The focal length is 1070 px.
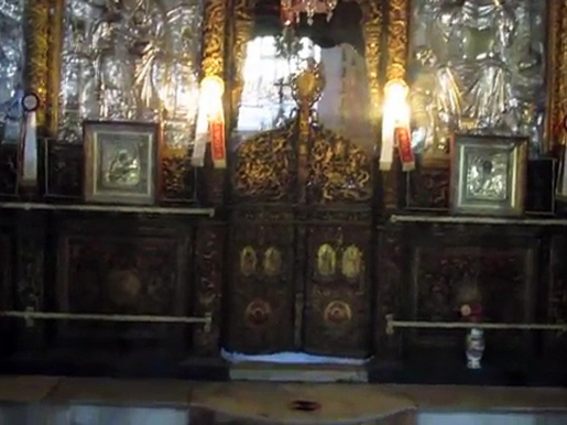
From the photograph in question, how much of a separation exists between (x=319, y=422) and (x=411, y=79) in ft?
7.85

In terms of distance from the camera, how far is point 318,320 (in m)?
6.63

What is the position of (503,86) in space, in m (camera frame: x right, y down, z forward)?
(1.38, -0.79, 6.67)

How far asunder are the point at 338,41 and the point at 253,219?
4.26 ft

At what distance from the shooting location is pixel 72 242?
658 cm

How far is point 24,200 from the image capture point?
21.1ft

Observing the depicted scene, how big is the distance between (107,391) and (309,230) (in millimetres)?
1644

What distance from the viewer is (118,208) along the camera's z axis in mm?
6414

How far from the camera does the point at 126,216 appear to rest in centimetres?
655

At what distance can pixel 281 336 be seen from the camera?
6.64 meters

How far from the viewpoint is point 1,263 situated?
259 inches

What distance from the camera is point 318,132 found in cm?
660

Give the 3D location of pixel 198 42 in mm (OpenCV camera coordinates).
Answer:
(-523, -1050, 6587)

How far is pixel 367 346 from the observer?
260 inches

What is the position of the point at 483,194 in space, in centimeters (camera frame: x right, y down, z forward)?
(123, -11, 653)

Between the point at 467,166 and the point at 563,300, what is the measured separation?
1014 mm

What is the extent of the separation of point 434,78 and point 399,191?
2.45 feet

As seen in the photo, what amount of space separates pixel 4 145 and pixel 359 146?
2.19 m
